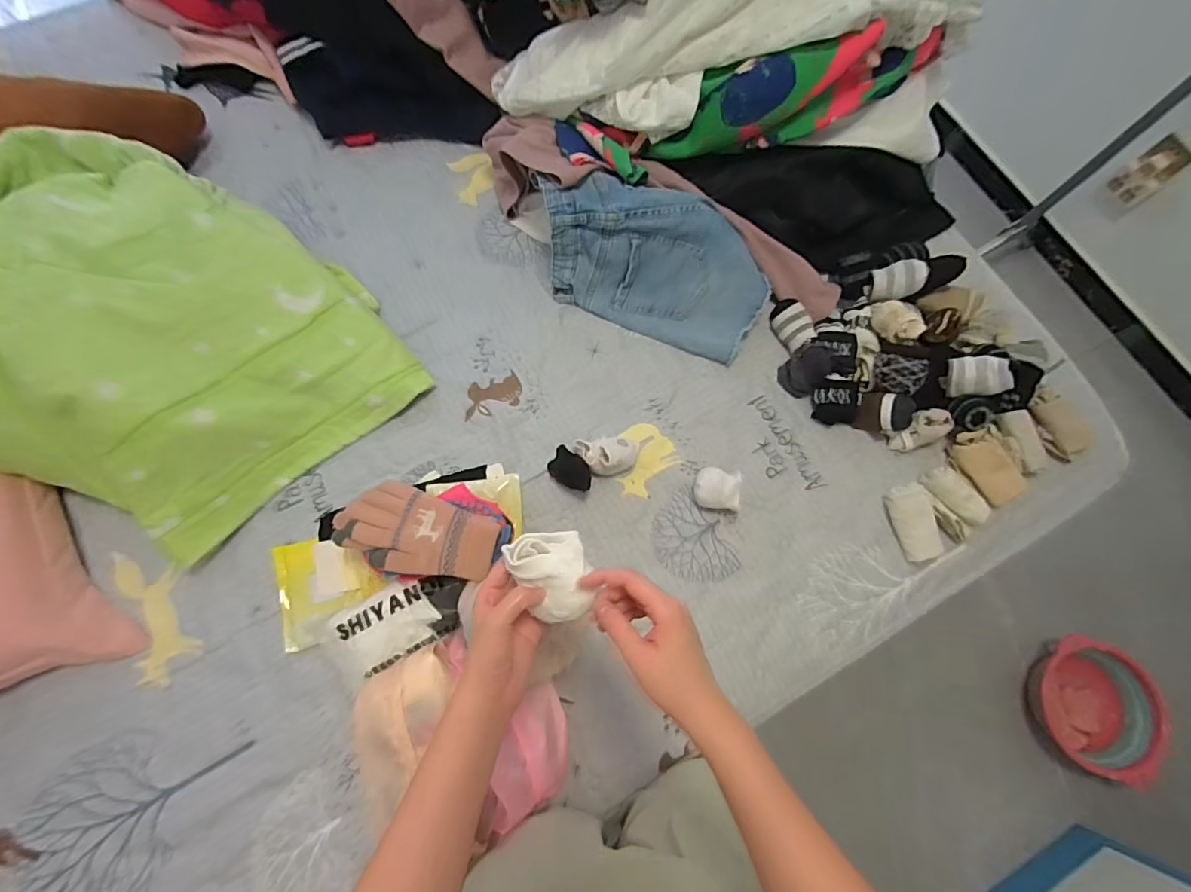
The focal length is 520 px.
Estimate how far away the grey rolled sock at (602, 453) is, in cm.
77.0
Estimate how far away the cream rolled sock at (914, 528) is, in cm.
76.7
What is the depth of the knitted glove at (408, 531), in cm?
65.7
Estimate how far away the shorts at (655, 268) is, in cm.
82.2
